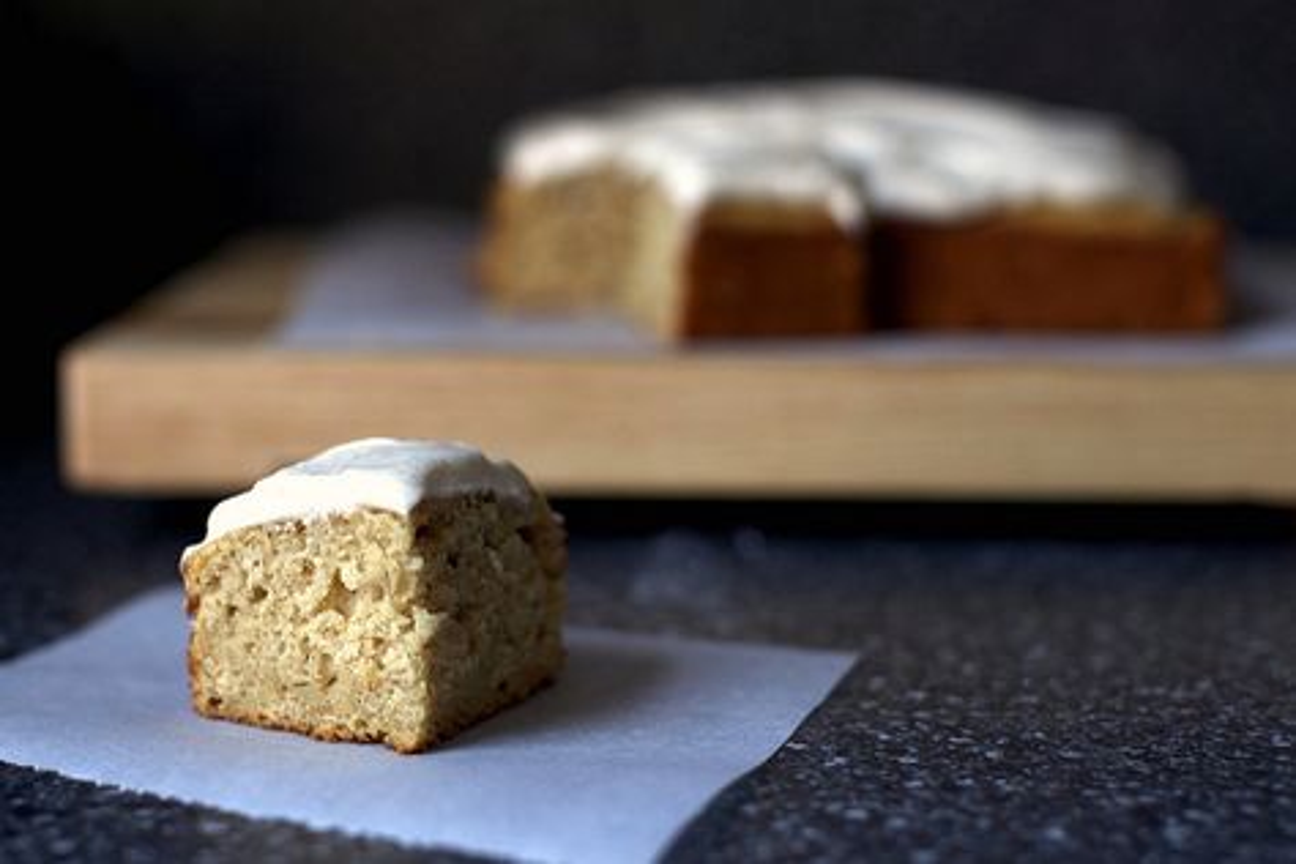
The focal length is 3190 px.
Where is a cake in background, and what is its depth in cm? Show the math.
Pixel: (846, 217)
Endpoints: (490, 200), (1223, 233)
Span in the image = √((1223 - 490)² + (233 - 200)²) = 734 px
Physical span ≈ 19.4 cm
Distance = focal length · physical span / span in the image = 3190 · 19.4 / 734 = 84.3 cm
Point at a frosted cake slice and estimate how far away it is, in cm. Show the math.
Pixel: (375, 594)
Endpoints: (192, 627), (564, 561)
Span in the image = √((564 - 192)² + (627 - 561)²) = 378 px
Physical span ≈ 7.6 cm
Distance = focal length · physical span / span in the image = 3190 · 7.6 / 378 = 64.1 cm
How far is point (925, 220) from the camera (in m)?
0.84
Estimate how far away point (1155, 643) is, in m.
0.71
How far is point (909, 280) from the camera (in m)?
0.84
